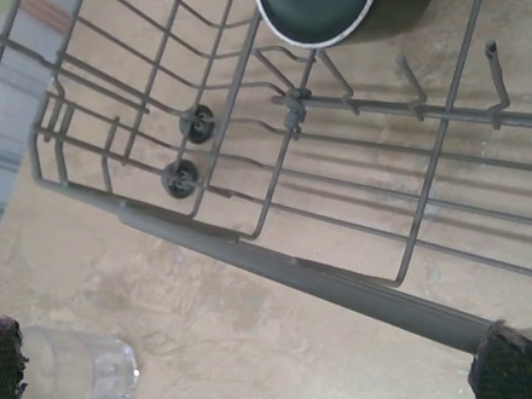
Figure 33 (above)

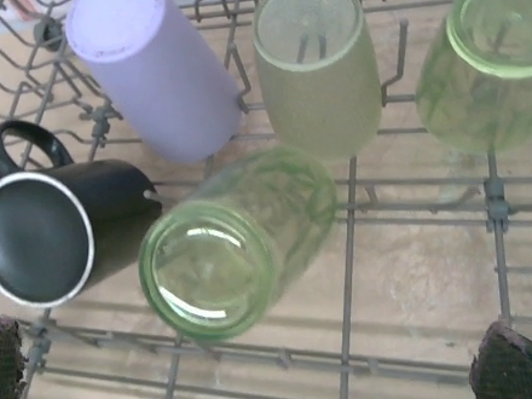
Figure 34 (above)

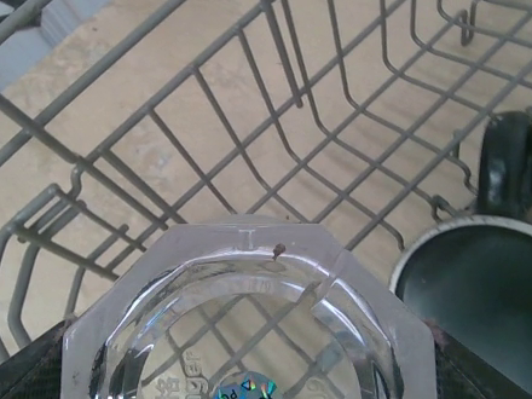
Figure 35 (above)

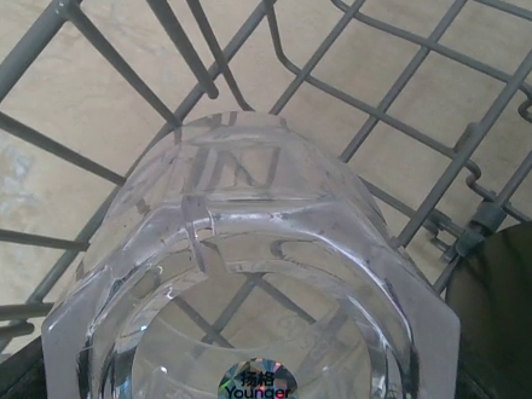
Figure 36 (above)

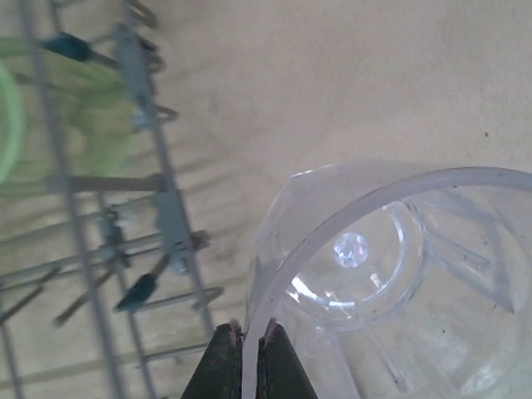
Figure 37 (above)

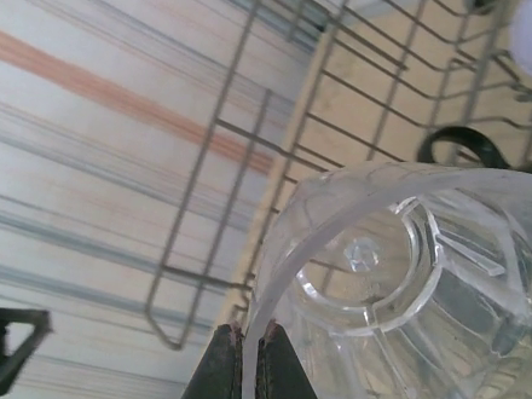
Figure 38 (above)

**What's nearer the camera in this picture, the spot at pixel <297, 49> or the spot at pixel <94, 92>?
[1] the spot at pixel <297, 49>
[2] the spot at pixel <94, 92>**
[2] the spot at pixel <94, 92>

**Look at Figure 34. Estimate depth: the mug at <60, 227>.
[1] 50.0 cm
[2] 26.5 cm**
[2] 26.5 cm

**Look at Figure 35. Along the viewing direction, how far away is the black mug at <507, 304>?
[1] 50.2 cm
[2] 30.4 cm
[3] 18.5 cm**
[3] 18.5 cm

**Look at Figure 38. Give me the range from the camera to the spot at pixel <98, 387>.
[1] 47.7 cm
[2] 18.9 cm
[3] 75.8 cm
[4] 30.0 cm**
[3] 75.8 cm

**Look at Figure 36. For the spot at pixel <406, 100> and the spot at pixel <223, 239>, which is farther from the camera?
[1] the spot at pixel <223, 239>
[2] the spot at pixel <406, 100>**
[2] the spot at pixel <406, 100>

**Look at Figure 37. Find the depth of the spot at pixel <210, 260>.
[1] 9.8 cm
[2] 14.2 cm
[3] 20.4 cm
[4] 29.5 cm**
[4] 29.5 cm

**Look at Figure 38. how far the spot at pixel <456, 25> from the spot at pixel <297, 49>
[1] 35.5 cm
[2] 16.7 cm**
[1] 35.5 cm

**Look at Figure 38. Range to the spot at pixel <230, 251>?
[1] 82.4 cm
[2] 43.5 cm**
[1] 82.4 cm

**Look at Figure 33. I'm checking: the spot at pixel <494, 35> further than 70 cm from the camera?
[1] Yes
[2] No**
[2] No

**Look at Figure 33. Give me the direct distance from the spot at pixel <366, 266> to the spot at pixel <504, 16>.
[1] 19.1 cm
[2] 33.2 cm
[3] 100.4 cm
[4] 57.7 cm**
[1] 19.1 cm

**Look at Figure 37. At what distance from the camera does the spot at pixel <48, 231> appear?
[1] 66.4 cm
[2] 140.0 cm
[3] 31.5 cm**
[3] 31.5 cm

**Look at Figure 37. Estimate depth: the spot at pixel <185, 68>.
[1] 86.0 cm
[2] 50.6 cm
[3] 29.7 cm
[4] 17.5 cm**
[3] 29.7 cm

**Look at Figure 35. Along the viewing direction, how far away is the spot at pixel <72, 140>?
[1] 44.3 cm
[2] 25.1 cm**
[1] 44.3 cm

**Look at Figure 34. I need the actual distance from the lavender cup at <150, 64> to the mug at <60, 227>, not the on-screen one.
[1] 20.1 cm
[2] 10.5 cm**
[2] 10.5 cm

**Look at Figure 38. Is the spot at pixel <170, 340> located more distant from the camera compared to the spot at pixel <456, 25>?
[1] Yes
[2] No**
[1] Yes

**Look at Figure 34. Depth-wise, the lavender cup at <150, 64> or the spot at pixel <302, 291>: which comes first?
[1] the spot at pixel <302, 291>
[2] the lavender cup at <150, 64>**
[2] the lavender cup at <150, 64>

